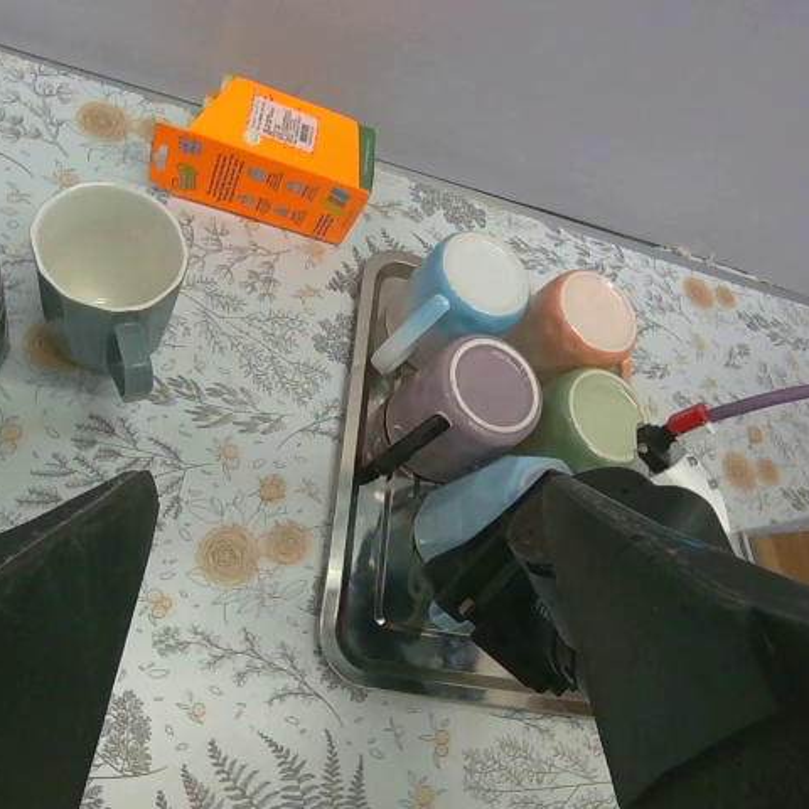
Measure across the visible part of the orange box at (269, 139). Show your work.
True size: about 9.3 cm
Edge pixels: (246, 214), (283, 95)
Apparent size = sqrt((283 - 246)^2 + (214 - 95)^2) = 125 px
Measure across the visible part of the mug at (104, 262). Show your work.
True size: about 11.0 cm
Edge pixels: (75, 361), (126, 188)
Apparent size = sqrt((126 - 75)^2 + (361 - 188)^2) = 180 px
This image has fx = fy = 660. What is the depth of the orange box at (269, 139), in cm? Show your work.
Depth = focal length * true size / apparent size = 660 * 9.3 / 125 = 49.1 cm
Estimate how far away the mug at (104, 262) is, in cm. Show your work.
Depth = focal length * true size / apparent size = 660 * 11.0 / 180 = 40.3 cm
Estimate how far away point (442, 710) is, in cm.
44.6
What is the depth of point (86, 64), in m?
0.542
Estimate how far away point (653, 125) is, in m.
0.590
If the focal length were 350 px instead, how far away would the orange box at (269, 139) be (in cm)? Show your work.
Depth = focal length * true size / apparent size = 350 * 9.3 / 125 = 26.0 cm
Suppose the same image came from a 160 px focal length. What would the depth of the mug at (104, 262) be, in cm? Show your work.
Depth = focal length * true size / apparent size = 160 * 11.0 / 180 = 9.8 cm
